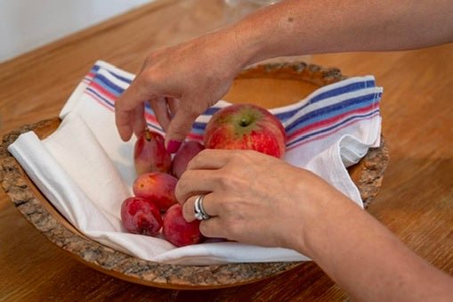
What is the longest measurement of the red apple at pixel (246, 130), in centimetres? around 7.8 cm
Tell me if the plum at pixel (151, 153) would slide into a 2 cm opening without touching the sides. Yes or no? no
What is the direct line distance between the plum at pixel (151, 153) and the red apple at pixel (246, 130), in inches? around 3.9 in
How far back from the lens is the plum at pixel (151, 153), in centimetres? around 95.4 cm
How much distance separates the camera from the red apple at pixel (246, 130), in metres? around 0.938 m
